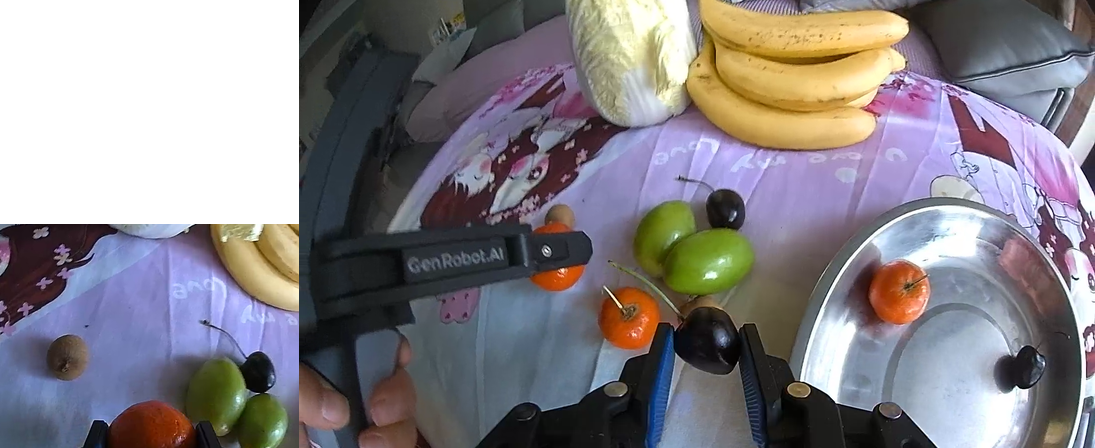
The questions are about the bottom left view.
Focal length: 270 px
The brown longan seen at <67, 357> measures 25 millimeters across.
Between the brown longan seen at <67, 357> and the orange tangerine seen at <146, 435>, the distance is 69 millimeters.
